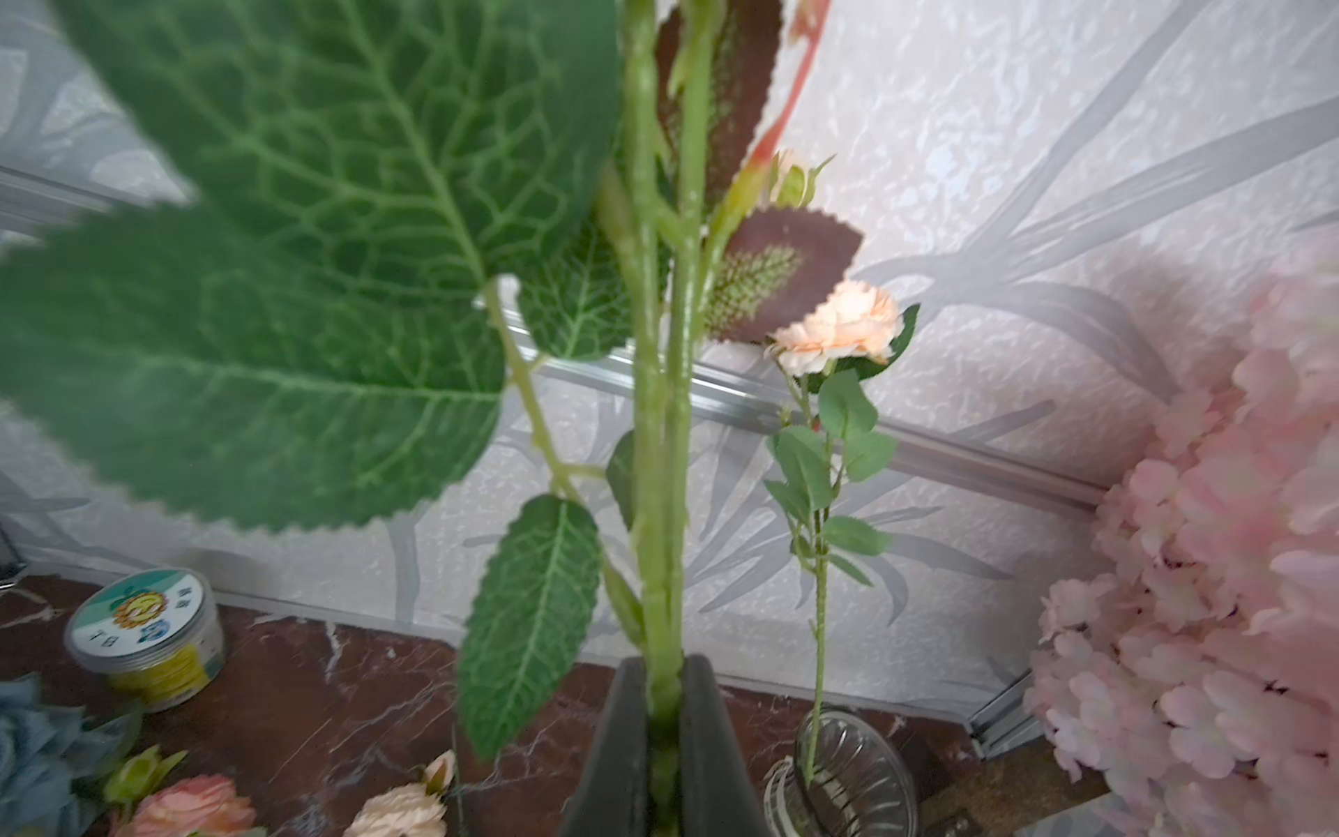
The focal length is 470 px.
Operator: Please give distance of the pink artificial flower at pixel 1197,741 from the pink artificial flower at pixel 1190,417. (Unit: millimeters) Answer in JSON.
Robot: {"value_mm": 229}
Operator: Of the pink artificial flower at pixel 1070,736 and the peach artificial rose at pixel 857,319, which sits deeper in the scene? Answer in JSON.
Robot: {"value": "pink artificial flower"}
